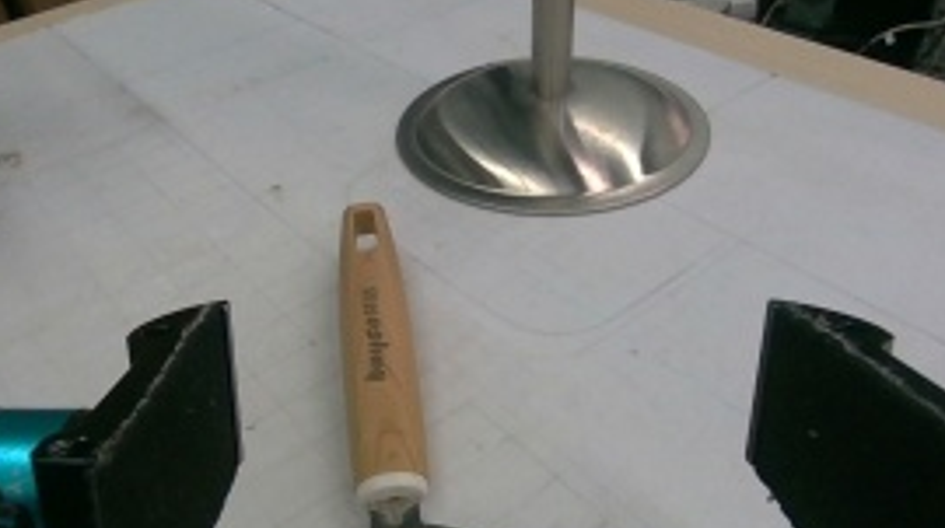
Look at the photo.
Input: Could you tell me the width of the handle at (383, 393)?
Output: Around 21mm, I'd say.
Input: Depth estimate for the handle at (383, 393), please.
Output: Close to 220mm.
